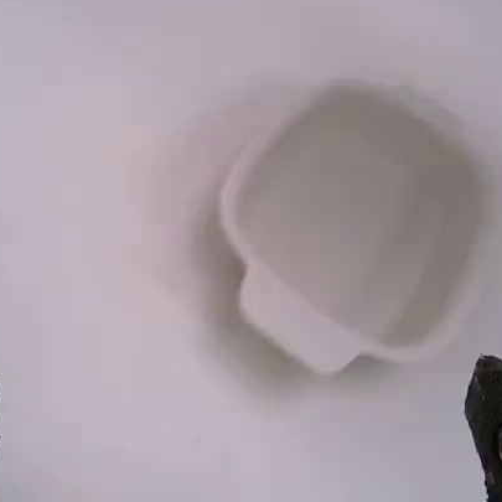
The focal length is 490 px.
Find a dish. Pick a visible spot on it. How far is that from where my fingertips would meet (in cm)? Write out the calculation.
Where the fingertips would meet: at (233, 384), depth ~ 9.5 cm
Dish: at (357, 242), depth ~ 31.7 cm
Ahead = object depth - fingertip depth = 31.7 - 9.5 = 22.2 cm
Right of the fingertips ~ 8.2 cm
Down from the fingertips ~ -1.3 cm
Total distance = sqrt(ahead**2 + right**2 + down**2) = sqrt(22.2**2 + 8.2**2 + (-1.3)**2) = 23.7 cm
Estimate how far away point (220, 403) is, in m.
0.232
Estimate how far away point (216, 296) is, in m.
0.266
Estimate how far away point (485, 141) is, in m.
0.436
